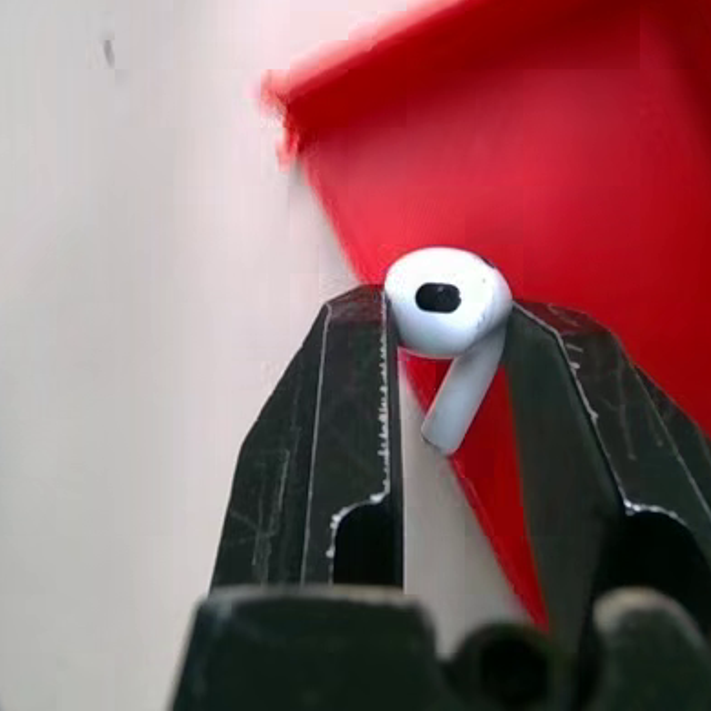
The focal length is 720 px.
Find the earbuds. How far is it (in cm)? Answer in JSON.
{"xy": [443, 305], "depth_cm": 9.9}
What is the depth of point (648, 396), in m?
0.073
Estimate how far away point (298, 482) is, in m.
0.062
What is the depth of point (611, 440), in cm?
6.7
